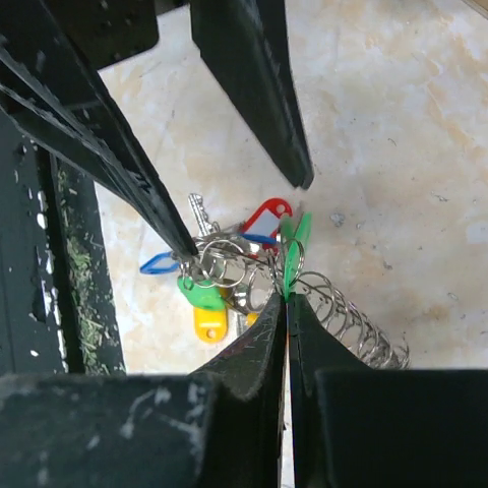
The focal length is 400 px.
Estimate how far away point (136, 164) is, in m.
0.11
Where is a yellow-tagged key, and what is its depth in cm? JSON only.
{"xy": [211, 324], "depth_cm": 25.8}
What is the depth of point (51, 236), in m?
0.29
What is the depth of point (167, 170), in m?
0.28
